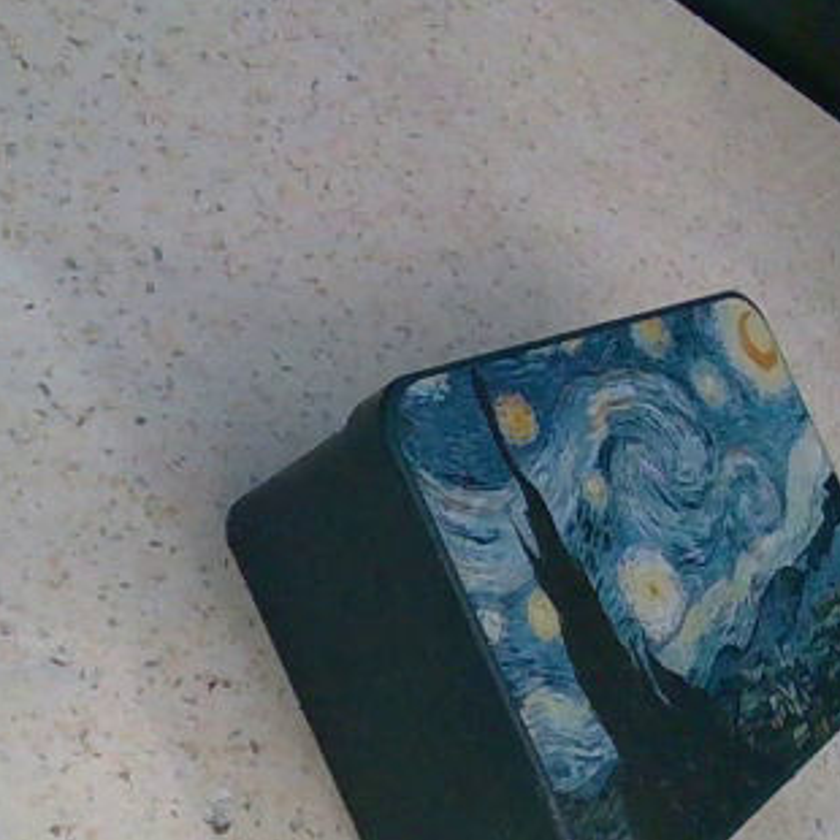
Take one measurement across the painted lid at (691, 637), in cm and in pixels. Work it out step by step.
Real size ≈ 12.5 cm
Opposite edges: (563, 340), (762, 800)
Size in the image = sqrt((762 - 563)^2 + (800 - 340)^2) = 501 px
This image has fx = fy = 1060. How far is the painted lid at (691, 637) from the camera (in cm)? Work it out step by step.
Depth = focal length * real size / size in the image = 1060 * 12.5 / 501 = 26.4 cm
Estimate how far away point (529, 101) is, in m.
0.429
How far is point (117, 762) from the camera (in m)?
0.243
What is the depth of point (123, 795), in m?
0.242
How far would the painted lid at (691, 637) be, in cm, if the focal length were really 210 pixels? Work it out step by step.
Depth = focal length * real size / size in the image = 210 * 12.5 / 501 = 5.2 cm
